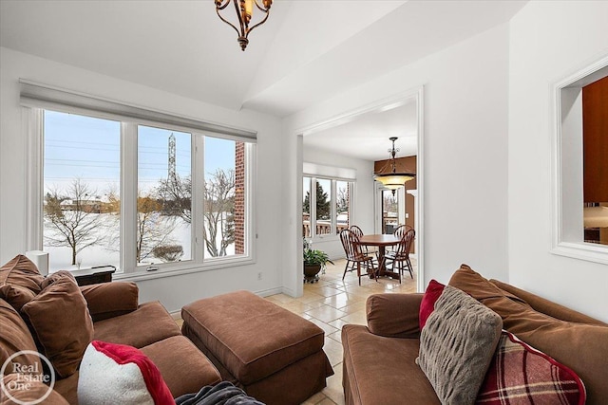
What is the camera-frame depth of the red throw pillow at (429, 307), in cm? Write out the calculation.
Opposite edges: (442, 283), (419, 329)
Physical size parallel to the image plane ~ 30.2 cm
Size in the image = sqrt((442 - 419)**2 + (329 - 283)**2) = 51 px
Focal length ~ 280 px
Distance = focal length * physical size / size in the image = 280 * 30.2 / 51 = 165.8 cm
